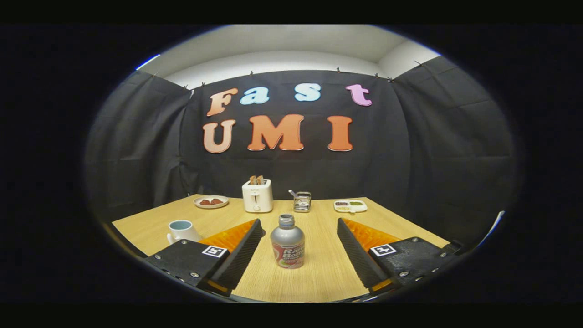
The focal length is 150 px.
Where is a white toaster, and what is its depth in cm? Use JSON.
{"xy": [257, 196], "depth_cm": 70.7}
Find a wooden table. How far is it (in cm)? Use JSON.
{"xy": [319, 273], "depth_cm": 26.2}
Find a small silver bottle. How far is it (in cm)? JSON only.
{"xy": [287, 243], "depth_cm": 27.3}
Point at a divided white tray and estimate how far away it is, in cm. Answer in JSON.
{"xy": [350, 206], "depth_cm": 75.4}
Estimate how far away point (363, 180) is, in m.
0.933
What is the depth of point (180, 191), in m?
0.949
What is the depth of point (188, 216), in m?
0.543
